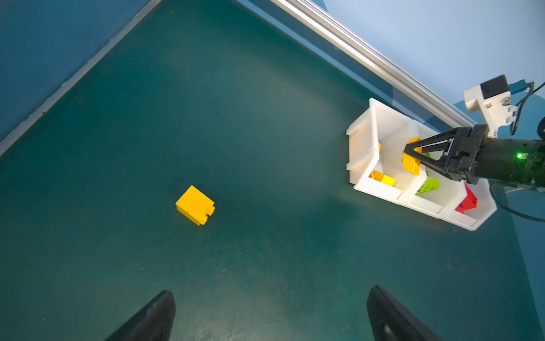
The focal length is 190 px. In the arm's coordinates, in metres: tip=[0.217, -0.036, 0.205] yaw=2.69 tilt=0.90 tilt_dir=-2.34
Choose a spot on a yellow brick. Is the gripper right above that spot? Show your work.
Yellow brick: pixel (194, 204)
Where the gripper would land: (218, 267)
Offset right in the picture ≈ -0.042 m
Offset up in the picture ≈ 0.073 m
Picture right, in the arm's axes = (cos(yaw), sin(yaw)) = (cos(2.69), sin(2.69)) = (-0.900, 0.436)
Picture up, in the arm's axes = (-sin(yaw), cos(yaw)) = (-0.436, -0.900)
Move = offset right × picture right + offset up × picture up = -0.042 × (-0.900, 0.436) + 0.073 × (-0.436, -0.900) = (0.006, -0.084) m
Target = tip + move = (0.217, -0.036) + (0.006, -0.084) = (0.223, -0.120) m
Distance to move = √(0.006² + (-0.084)²) = 0.084 m
Lined up (within 0.02 m)? 0.084 ≥ 0.02, so no
